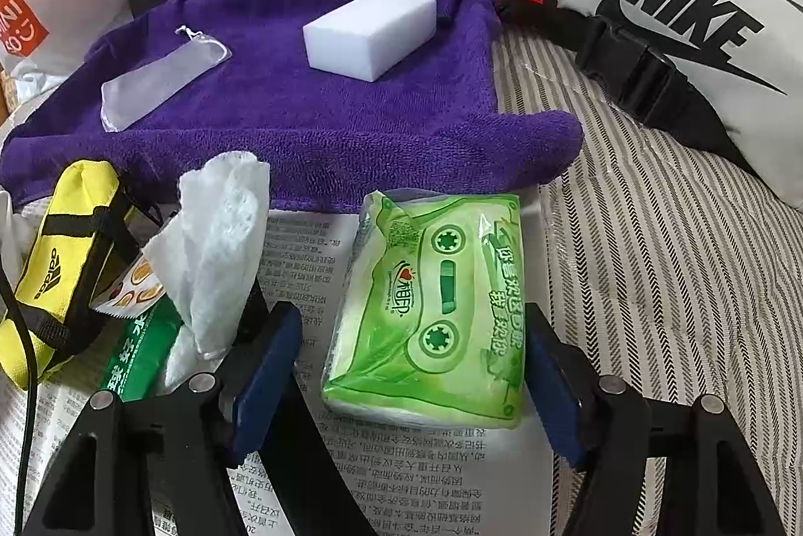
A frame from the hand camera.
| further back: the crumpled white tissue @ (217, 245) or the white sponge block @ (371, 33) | The white sponge block. |
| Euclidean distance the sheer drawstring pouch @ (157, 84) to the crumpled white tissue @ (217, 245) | 0.23 metres. |
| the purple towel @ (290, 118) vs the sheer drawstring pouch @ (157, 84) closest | The purple towel. |
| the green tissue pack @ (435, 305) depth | 0.09 metres. |
